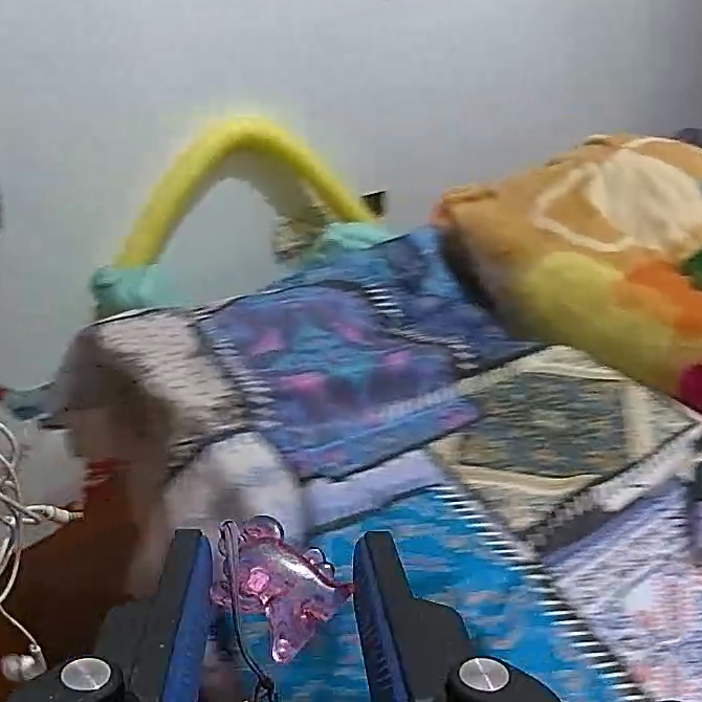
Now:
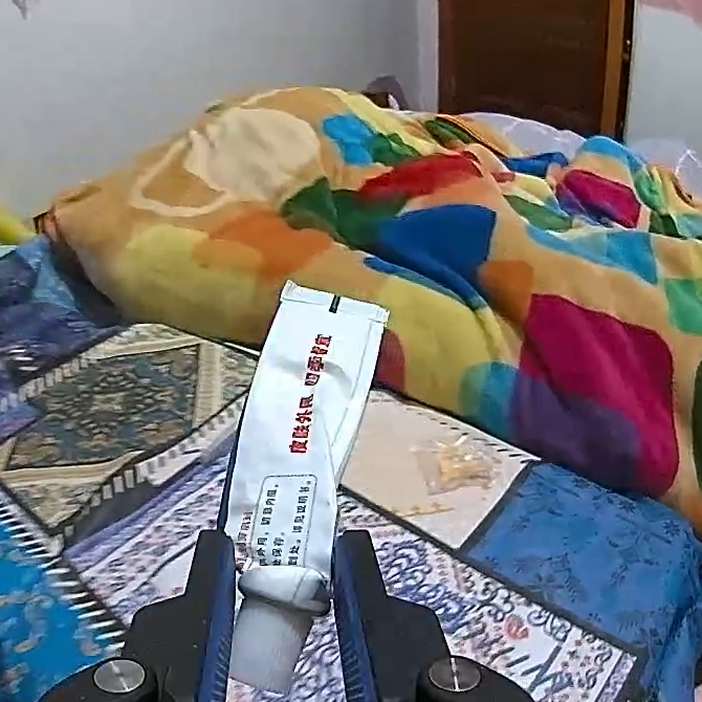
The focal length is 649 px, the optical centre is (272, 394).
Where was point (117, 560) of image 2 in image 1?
[585, 575]
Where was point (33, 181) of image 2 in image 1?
[369, 160]
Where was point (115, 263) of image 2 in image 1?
[526, 277]
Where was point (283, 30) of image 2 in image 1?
[606, 62]
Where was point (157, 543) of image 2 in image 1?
[618, 566]
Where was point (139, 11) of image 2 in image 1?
[486, 16]
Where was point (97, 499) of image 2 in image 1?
[561, 513]
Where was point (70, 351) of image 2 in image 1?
[501, 358]
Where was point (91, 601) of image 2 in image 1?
[565, 611]
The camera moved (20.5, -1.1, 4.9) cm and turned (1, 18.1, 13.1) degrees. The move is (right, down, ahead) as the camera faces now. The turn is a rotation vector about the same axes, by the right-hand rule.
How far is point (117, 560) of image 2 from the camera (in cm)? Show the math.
In image 1: (585, 575)
Lens distortion: too large to triangulate
Estimated depth ≈ 39.8 cm
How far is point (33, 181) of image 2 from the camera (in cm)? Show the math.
In image 1: (369, 160)
Lens distortion: too large to triangulate
Estimated depth ≈ 140.1 cm
